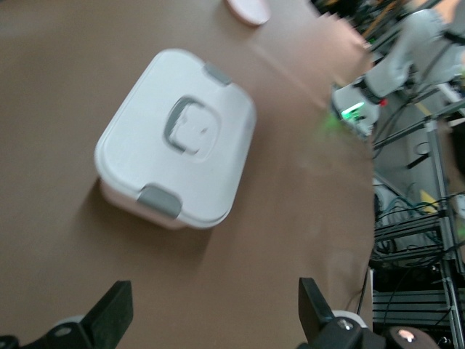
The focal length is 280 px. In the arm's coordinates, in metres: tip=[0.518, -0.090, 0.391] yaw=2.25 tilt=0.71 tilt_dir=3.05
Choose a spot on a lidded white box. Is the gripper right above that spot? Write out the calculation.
Lidded white box: pixel (179, 139)
Going straight down, the gripper lands at: (110, 293)
Error right in the image ≈ 0.055 m
Error up in the image ≈ 0.245 m
Image right, in the arm's axes = (cos(yaw), sin(yaw)) = (cos(2.25), sin(2.25)) = (-0.628, 0.778)
Image up, in the arm's axes = (-sin(yaw), cos(yaw)) = (-0.778, -0.628)
Move = error right × image right + error up × image up = 0.055 × (-0.628, 0.778) + 0.245 × (-0.778, -0.628) = (-0.225, -0.111) m
Target = tip + move = (0.518, -0.090) + (-0.225, -0.111) = (0.293, -0.201) m
Distance to move = √((-0.225)² + (-0.111)²) = 0.251 m
Lined up (within 0.02 m)? 0.251 ≥ 0.02, so no
